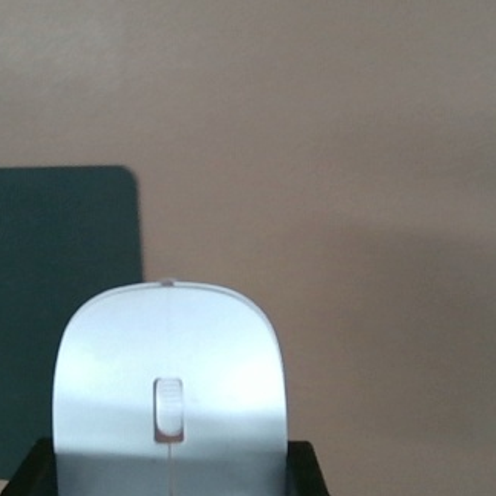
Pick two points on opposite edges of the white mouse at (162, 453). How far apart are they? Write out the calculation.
Physical span ≈ 5.5 cm
Opposite edges: (57, 453), (285, 453)
Apparent span = 285 - 57 = 228 px
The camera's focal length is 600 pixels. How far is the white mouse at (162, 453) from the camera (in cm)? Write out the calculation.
Distance from the camera = focal length × physical span / apparent span = 600 × 5.5 / 228 = 14.5 cm
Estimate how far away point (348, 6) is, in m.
0.285
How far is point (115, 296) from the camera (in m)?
0.141
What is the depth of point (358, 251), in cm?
31.6
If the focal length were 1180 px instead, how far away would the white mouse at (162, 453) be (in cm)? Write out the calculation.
Distance from the camera = focal length × physical span / apparent span = 1180 × 5.5 / 228 = 28.5 cm
